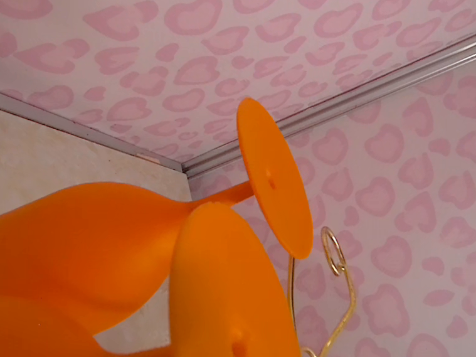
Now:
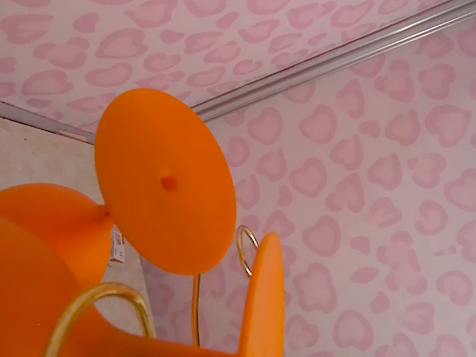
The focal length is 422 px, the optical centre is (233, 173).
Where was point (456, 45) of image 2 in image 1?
out of view
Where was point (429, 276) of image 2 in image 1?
out of view
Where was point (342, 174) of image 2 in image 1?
[411, 193]
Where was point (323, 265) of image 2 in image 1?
[394, 287]
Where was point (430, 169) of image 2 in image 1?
out of view
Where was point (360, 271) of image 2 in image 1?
[433, 294]
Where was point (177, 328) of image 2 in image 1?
hidden
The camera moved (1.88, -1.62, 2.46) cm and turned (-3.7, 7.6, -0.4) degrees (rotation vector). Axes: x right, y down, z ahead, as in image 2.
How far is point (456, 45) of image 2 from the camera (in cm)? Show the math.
Match in image 1: out of view, so can't triangulate
Depth ~ 76.4 cm
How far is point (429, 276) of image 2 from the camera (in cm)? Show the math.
Match in image 1: out of view, so can't triangulate
Depth ~ 75.0 cm
